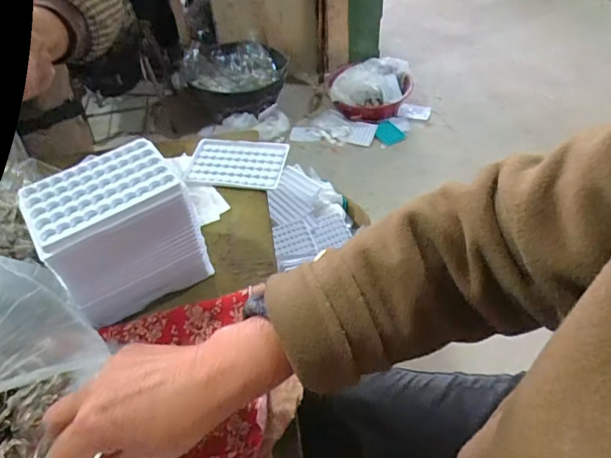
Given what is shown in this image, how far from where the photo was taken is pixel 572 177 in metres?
0.24

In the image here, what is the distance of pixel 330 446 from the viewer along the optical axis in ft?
1.34

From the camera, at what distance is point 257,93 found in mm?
1863

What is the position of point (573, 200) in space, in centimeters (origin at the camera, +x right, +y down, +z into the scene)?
(14.0, -1.5, 23.5)

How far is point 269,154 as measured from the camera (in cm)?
62.0

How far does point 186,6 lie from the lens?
2.16 meters

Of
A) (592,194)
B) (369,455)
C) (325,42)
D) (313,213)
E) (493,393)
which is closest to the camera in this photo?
(592,194)

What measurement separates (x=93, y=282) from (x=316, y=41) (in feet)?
5.56

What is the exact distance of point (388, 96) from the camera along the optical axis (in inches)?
76.02

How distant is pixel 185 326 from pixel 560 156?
0.34 m

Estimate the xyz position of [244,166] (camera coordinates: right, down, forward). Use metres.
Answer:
(-0.081, -0.083, 0.603)

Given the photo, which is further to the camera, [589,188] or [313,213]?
[313,213]

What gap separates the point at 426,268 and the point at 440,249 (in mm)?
17

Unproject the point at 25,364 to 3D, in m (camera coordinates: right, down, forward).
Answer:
(-0.230, 0.111, 0.370)

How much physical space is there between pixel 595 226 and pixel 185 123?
1.80m

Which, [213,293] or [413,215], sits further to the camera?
[213,293]

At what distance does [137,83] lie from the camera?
165.8cm

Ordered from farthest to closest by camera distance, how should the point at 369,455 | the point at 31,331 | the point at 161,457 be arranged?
the point at 369,455, the point at 31,331, the point at 161,457

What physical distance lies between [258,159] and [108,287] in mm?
271

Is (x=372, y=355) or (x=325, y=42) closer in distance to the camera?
(x=372, y=355)

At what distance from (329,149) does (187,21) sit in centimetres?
88.4

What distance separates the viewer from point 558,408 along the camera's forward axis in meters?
0.21

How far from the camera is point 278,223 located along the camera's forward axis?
1028mm
